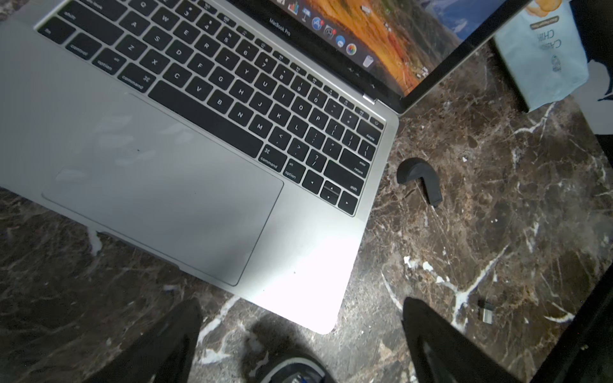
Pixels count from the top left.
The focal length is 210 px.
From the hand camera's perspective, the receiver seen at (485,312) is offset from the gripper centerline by 12.4 centimeters down.
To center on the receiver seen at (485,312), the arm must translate right.
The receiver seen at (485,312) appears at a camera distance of 22.4 centimeters.
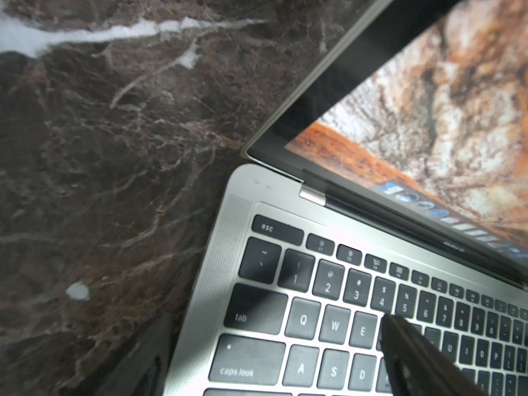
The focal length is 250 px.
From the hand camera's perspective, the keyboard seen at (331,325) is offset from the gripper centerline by 2.2 centimeters down.
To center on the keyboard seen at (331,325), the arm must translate right.
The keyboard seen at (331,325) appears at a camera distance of 11.9 centimeters.
